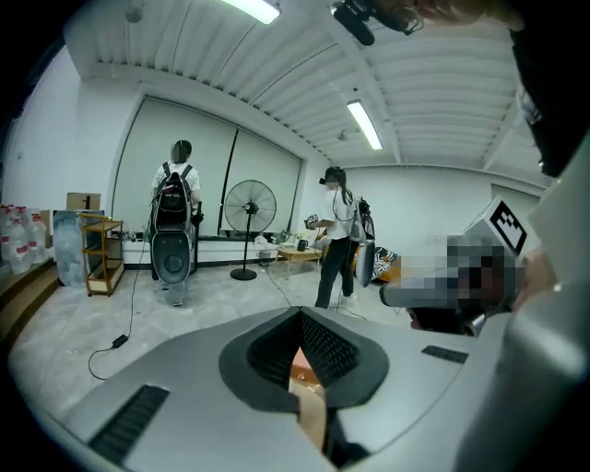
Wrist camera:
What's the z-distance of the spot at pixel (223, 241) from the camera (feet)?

About 8.1 ft.

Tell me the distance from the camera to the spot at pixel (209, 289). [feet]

Somewhere near 5.0 ft.

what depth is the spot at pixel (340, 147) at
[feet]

Roughly 9.7 ft.

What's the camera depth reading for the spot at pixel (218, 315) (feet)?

Approximately 3.7 ft.

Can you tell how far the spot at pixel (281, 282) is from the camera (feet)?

The spot at pixel (281, 282) sits about 7.0 ft away.

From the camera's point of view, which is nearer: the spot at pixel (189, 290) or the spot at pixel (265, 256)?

The spot at pixel (189, 290), by the look of it.

